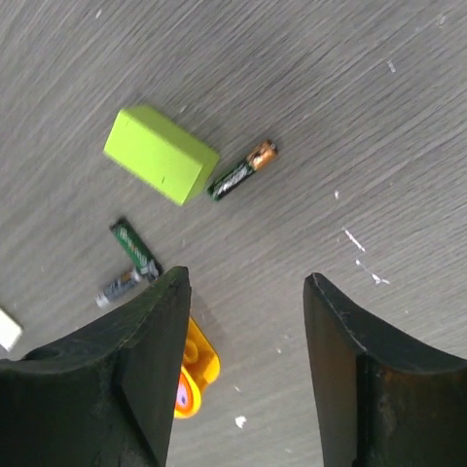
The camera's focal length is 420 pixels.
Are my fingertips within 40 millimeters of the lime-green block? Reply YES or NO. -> NO
